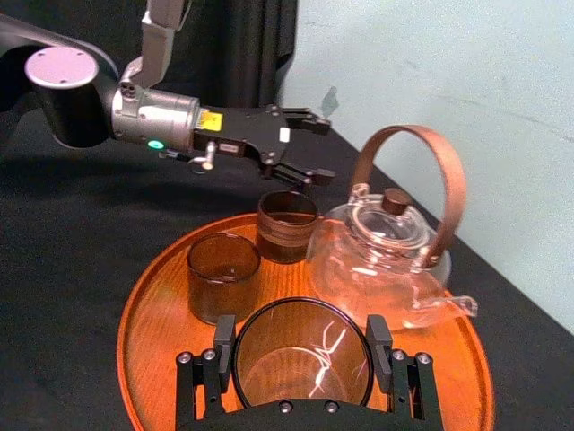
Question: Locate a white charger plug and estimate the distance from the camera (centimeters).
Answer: not in frame

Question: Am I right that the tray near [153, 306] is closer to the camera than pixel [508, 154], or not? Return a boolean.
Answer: true

